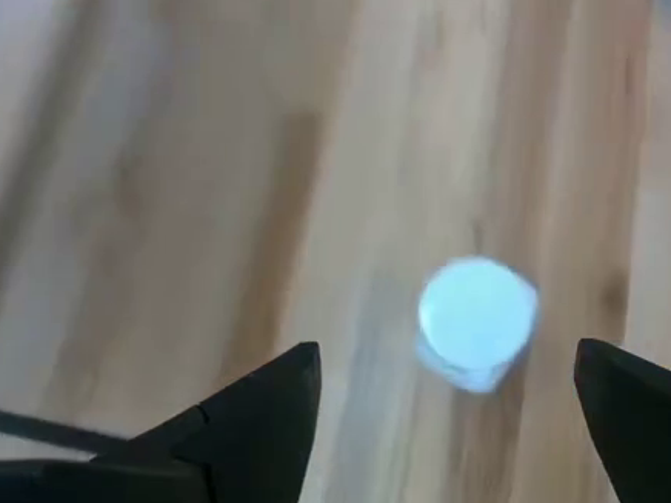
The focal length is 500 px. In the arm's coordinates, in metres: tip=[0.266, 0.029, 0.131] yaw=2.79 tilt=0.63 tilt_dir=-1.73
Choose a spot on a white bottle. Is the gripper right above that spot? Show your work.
White bottle: pixel (477, 308)
Spot straight below the gripper: (460, 384)
Error right in the picture ≈ 0.007 m
Error up in the picture ≈ 0.025 m
Picture right, in the arm's axes = (cos(yaw), sin(yaw)) = (cos(2.79), sin(2.79)) = (-0.939, 0.344)
Picture up, in the arm's axes = (-sin(yaw), cos(yaw)) = (-0.344, -0.939)
Move = error right * picture right + error up * picture up = 0.007 * (-0.939, 0.344) + 0.025 * (-0.344, -0.939) = (-0.015, -0.021) m
Goal = tip + move = (0.266, 0.029) + (-0.015, -0.021) = (0.251, 0.008) m
Length of the move = sqrt((-0.015)^2 + (-0.021)^2) = 0.026 m
Lined up (within 0.02 m)? 0.026 >= 0.02, so no
